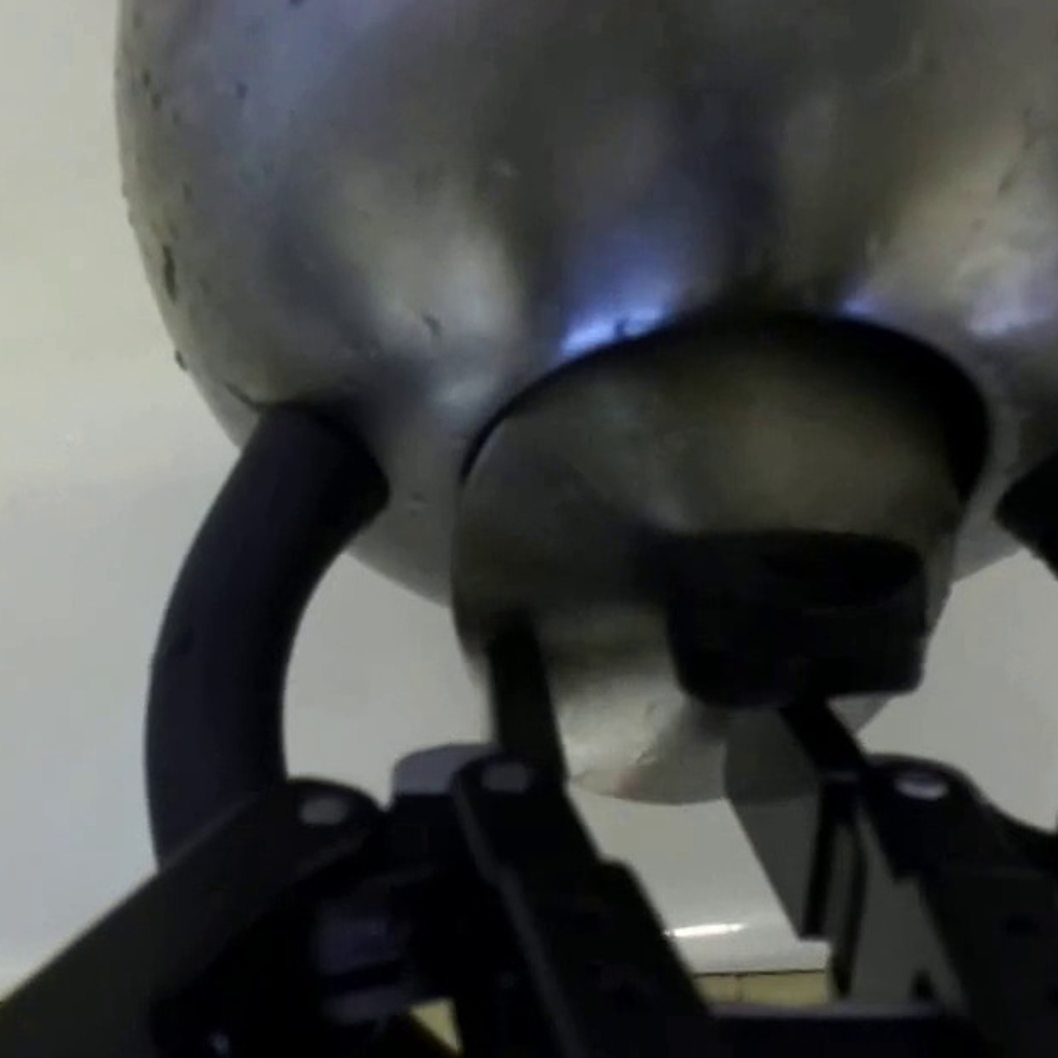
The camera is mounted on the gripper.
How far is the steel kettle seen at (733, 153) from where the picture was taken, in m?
0.120 meters.

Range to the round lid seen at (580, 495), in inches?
Roughly 5.4 inches.

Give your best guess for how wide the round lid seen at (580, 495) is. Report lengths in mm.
Somewhere near 56 millimeters.

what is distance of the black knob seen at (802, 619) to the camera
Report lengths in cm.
I'd say 12.9 centimeters.

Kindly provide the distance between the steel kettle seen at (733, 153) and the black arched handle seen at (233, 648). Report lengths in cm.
Straight line: 7.4 centimeters.

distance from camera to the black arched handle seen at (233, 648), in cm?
14.1 centimeters or so.

